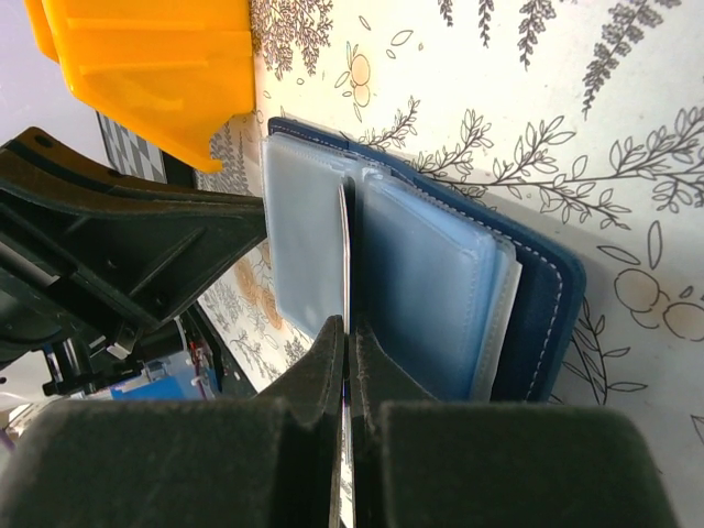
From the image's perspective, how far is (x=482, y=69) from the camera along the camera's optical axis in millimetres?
106

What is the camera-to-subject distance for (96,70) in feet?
0.517

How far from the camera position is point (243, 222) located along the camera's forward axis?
0.704ft

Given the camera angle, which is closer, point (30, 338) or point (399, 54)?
point (399, 54)

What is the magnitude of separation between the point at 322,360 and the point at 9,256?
156 millimetres

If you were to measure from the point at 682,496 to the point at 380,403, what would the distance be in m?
0.076

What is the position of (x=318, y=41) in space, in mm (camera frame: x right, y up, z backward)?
(-13, 83, -157)

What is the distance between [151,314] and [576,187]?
0.637ft

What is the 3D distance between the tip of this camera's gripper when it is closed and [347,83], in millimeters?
85

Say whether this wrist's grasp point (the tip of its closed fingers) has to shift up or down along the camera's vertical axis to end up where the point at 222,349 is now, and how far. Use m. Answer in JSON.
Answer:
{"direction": "down", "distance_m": 0.064}

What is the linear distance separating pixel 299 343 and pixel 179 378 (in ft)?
2.137

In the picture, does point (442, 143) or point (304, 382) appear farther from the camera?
point (442, 143)

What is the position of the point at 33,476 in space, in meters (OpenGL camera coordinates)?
(-0.022, -0.015, -0.030)

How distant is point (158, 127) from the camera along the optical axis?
0.606ft

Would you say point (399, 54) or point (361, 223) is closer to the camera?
point (399, 54)

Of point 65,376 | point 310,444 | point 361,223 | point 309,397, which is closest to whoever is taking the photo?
point 310,444

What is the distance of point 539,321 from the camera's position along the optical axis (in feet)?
0.352

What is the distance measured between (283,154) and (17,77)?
0.592m

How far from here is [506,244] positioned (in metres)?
0.107

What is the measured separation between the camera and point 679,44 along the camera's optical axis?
7.4cm

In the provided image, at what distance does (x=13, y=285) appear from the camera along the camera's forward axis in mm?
179

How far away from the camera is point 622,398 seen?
10.0 centimetres

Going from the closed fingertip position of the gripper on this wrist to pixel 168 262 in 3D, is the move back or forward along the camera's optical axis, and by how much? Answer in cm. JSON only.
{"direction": "forward", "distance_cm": 6.0}

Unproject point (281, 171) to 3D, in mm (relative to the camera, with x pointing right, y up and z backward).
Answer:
(-30, 41, -184)

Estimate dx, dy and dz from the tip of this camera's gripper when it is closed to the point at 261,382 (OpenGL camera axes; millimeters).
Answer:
(-71, -71, -194)

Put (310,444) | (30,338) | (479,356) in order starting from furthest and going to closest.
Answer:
1. (30,338)
2. (479,356)
3. (310,444)

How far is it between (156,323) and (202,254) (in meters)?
0.042
